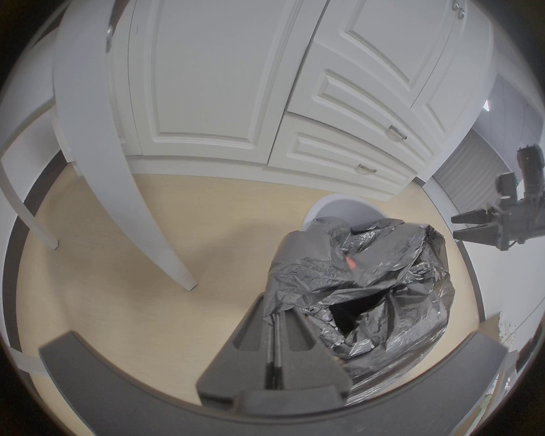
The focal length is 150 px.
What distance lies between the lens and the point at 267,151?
1.394 ft

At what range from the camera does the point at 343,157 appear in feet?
1.547

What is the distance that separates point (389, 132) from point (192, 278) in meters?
0.704

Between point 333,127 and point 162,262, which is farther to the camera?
point 333,127

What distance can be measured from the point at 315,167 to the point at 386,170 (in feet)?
1.175

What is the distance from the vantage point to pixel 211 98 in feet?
0.899

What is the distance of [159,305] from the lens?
23.3cm

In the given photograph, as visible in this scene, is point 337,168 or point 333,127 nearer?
point 333,127

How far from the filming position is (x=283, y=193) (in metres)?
0.536

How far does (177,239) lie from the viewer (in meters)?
0.330

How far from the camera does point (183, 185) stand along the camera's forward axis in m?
0.432

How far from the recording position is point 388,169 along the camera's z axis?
533 mm

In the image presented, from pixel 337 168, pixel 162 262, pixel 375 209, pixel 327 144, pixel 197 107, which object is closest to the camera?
pixel 162 262

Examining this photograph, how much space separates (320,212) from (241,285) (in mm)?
247

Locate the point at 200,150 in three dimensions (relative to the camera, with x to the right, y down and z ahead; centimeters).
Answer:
(-20.9, -20.0, 38.2)

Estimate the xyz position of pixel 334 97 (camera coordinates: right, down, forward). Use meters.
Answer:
(0.160, -0.311, 0.294)

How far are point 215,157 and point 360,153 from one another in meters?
0.499

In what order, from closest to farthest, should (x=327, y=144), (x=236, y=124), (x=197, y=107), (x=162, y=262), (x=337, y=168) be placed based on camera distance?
1. (x=162, y=262)
2. (x=197, y=107)
3. (x=236, y=124)
4. (x=327, y=144)
5. (x=337, y=168)

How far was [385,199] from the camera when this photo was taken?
0.753m

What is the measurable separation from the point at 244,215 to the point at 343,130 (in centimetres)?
39.4

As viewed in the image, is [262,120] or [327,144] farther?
[327,144]

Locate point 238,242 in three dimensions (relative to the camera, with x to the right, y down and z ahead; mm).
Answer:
(-87, 64, 376)

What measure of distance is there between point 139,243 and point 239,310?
0.258 metres
